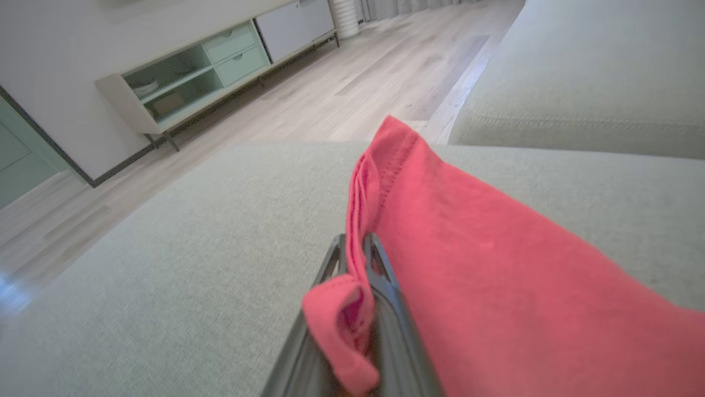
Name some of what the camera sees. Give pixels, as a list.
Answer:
- garment [495,265]

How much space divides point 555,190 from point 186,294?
0.338 meters

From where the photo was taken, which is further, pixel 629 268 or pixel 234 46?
pixel 234 46

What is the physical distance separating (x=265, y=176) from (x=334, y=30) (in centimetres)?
286.2

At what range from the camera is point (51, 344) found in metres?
0.262

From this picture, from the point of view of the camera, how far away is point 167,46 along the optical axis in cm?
184.3

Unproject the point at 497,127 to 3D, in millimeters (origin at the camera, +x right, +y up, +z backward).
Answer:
(224, 144, -417)

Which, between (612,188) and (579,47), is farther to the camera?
(579,47)

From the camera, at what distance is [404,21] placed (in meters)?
2.808

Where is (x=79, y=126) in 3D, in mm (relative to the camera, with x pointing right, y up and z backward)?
(-1741, 597, -1652)

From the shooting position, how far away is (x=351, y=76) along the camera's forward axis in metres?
1.883

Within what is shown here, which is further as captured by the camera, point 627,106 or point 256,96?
point 256,96

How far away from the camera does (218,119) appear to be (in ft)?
6.571

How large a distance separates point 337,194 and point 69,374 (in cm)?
30.0

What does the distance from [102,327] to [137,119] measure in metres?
2.041

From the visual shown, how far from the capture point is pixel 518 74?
457mm

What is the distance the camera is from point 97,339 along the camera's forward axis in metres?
0.246

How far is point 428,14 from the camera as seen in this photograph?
2.763 m
